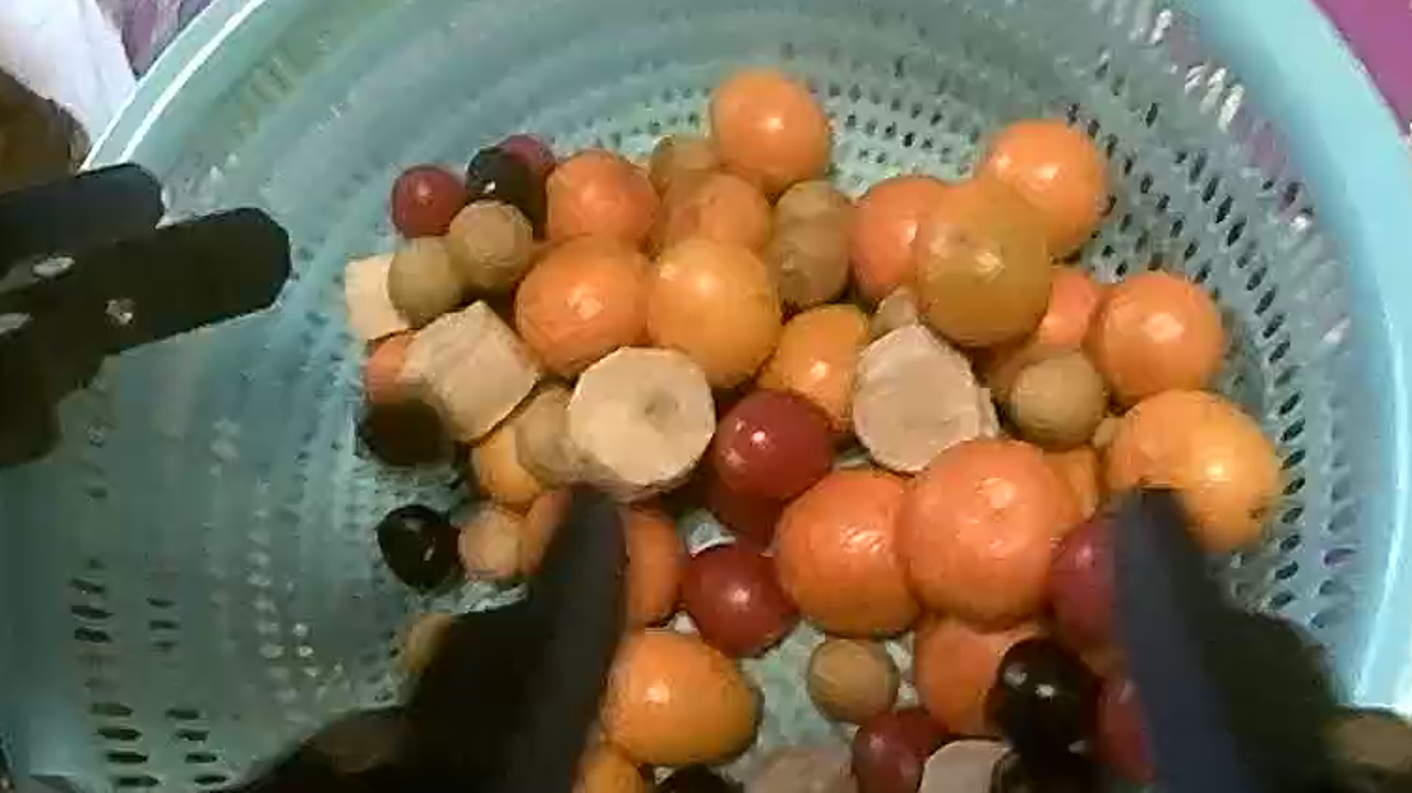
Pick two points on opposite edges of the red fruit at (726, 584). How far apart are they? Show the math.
Actual size: about 3.1 cm
Edge pixels: (708, 548), (760, 652)
Size in the image = sqrt((760 - 708)^2 + (652 - 548)^2) = 116 px
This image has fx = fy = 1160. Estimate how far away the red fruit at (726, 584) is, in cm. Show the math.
Depth = focal length * actual size / size in the image = 1160 * 3.1 / 116 = 31.0 cm
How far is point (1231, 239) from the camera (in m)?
0.263
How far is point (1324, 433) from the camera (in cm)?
23.0
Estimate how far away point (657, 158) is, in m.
0.358
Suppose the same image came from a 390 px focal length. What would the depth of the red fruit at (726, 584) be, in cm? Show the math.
Depth = focal length * actual size / size in the image = 390 * 3.1 / 116 = 10.4 cm
